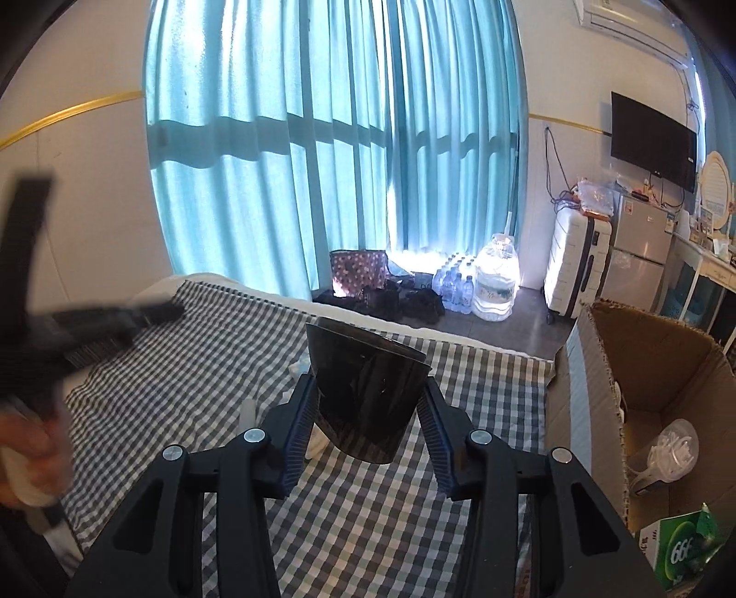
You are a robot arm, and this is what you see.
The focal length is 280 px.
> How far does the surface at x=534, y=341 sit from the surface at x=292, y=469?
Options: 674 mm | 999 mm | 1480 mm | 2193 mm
1480 mm
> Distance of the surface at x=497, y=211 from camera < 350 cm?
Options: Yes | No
Yes
